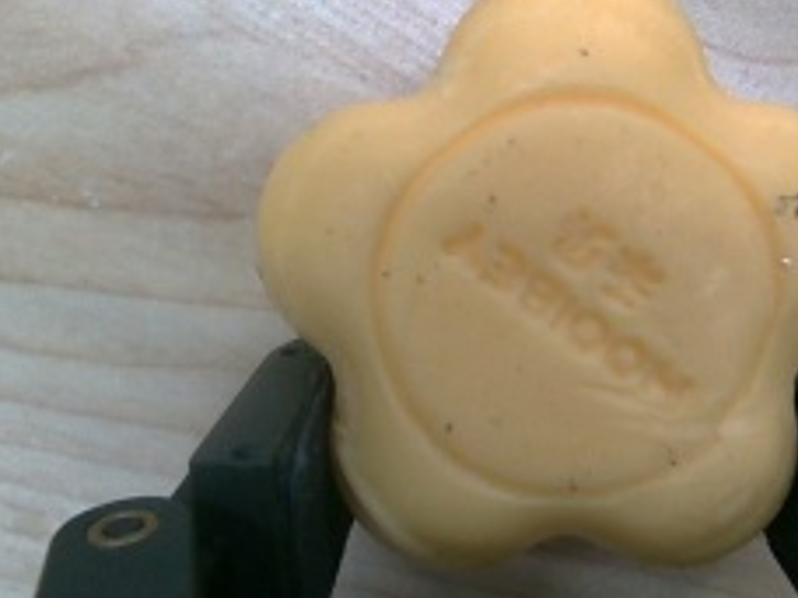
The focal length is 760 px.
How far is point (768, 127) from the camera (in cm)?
7.1
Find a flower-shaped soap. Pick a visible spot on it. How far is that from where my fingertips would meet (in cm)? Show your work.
Where the fingertips would meet: at (566, 407), depth ≈ 11.2 cm
Flower-shaped soap: at (572, 236), depth ≈ 6.7 cm
Forward = object depth − fingertip depth = 6.7 − 11.2 = -4.5 cm
Right of the fingertips ≈ -0.3 cm
Down from the fingertips ≈ -1.8 cm
Distance = √(forward² + right² + down²) = √((-4.5)² + (-0.3)² + (-1.8)²) = 4.9 cm
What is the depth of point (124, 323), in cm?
10.7
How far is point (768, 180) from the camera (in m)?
0.069
